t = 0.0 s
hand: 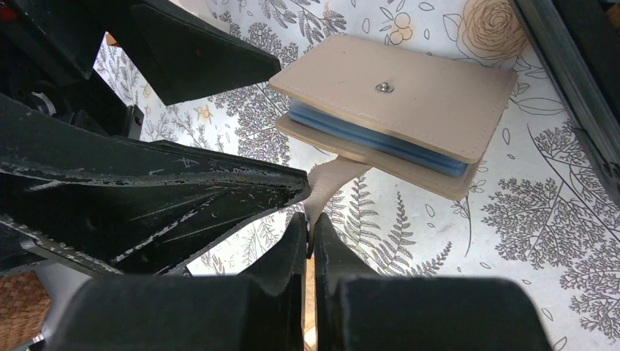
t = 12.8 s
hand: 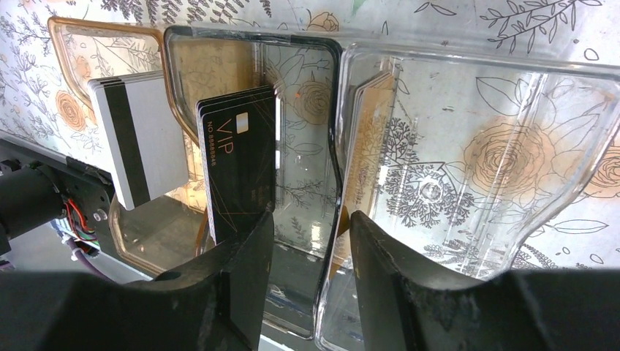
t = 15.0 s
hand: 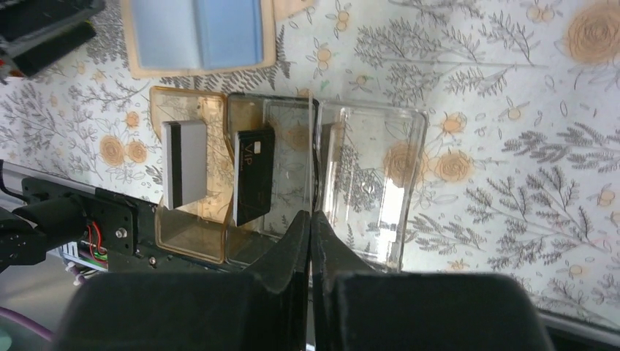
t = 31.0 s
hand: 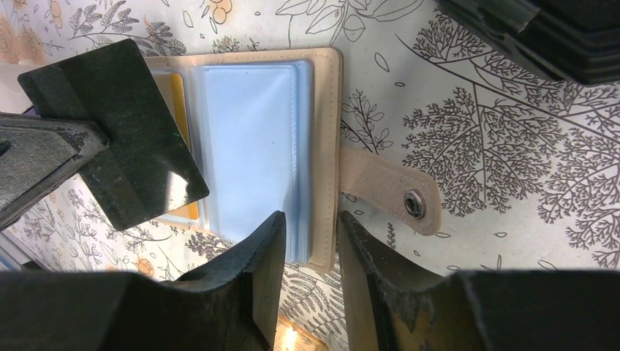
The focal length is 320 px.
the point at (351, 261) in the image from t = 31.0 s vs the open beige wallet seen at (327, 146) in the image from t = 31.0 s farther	the open beige wallet seen at (327, 146) in the image from t = 31.0 s
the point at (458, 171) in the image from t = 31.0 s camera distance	12.3 centimeters
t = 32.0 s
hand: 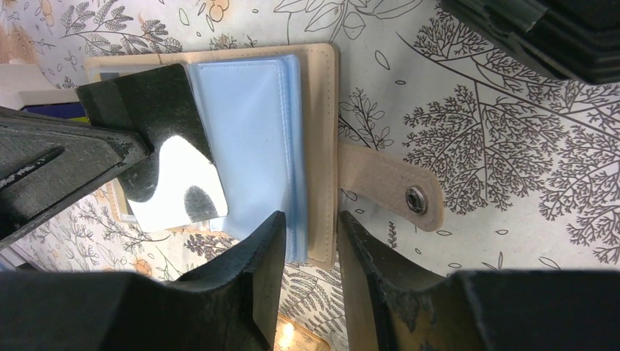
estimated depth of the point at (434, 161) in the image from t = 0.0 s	13.5 centimeters
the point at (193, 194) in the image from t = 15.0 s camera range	35.0 centimeters
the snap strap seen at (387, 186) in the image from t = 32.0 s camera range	13.2 centimeters
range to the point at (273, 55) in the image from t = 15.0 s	30.6 centimeters
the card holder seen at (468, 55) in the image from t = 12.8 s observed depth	14.7 centimeters
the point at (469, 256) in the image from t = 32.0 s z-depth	13.1 centimeters
